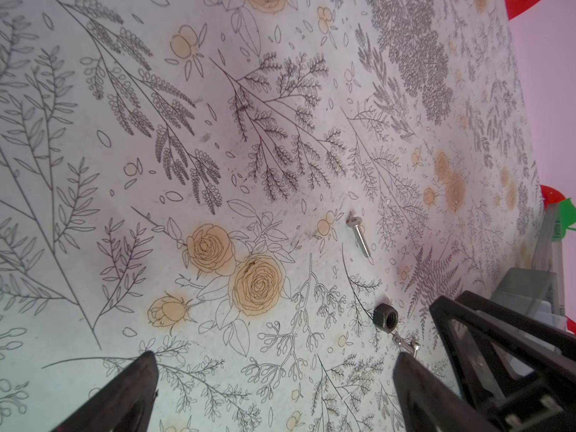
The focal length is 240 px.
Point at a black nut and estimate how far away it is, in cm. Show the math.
Position in the image: (384, 312)
Endpoints: (373, 311), (397, 323)
Size in the image = sqrt((397 - 373)^2 + (323 - 311)^2) = 27 px
Physical size ≈ 2.6 cm
Distance from the camera = focal length * physical size / size in the image = 240 * 2.6 / 27 = 23.1 cm
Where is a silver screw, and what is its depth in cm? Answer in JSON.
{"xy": [355, 222], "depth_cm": 19.3}
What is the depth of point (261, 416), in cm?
17.0
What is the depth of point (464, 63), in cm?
27.7
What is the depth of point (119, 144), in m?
0.121
